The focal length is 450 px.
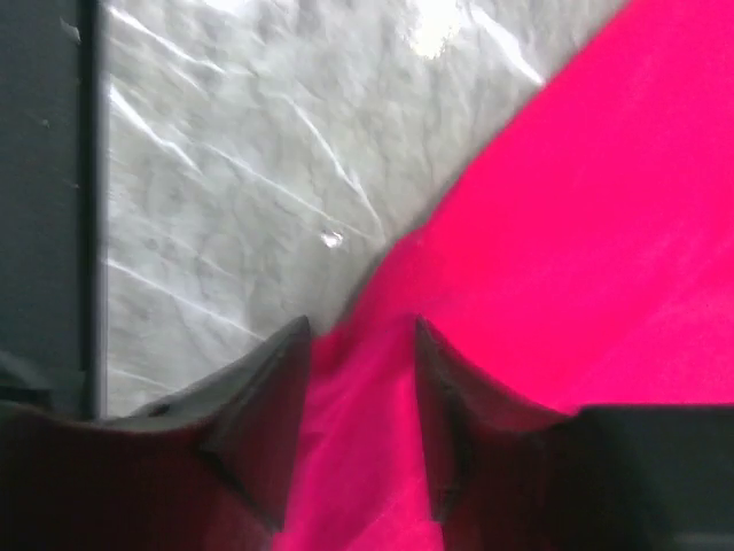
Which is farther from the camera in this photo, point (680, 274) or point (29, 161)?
point (680, 274)

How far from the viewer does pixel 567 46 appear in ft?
0.471

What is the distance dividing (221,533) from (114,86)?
0.126m

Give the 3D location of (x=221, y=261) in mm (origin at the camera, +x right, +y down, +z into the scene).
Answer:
(-53, -4, 154)

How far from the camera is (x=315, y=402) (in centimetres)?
17.2

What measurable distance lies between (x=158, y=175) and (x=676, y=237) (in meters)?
0.178

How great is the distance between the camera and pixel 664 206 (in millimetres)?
157

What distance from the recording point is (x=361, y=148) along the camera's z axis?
0.147 m

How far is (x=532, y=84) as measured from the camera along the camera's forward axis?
0.146 m

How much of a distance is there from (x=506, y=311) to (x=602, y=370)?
52 millimetres

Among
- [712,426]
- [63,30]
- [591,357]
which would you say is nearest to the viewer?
[712,426]

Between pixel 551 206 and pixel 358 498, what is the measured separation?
141mm

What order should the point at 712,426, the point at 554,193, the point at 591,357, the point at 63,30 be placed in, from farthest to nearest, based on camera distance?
1. the point at 591,357
2. the point at 554,193
3. the point at 63,30
4. the point at 712,426

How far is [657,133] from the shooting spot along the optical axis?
15.0 centimetres

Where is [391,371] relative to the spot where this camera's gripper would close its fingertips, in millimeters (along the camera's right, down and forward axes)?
(11, 19, 22)

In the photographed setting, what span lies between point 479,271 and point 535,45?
7.5cm

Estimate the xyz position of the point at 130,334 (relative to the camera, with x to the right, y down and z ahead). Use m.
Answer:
(-0.087, 0.022, 0.159)

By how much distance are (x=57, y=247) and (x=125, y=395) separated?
2.32 inches

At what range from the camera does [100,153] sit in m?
0.138

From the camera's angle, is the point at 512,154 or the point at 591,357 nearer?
the point at 512,154

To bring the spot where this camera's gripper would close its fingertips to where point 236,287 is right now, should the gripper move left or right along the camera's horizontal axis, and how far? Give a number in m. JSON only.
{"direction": "left", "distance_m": 0.043}

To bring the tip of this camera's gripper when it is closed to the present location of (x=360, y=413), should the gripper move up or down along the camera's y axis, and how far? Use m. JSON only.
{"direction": "down", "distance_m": 0.036}

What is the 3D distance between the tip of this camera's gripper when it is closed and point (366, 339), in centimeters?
1.6

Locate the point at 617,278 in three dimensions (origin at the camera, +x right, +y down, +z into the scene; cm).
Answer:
(8.8, 0.2, 16.3)

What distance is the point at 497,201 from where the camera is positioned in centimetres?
15.3

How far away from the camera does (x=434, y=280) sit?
0.517 feet
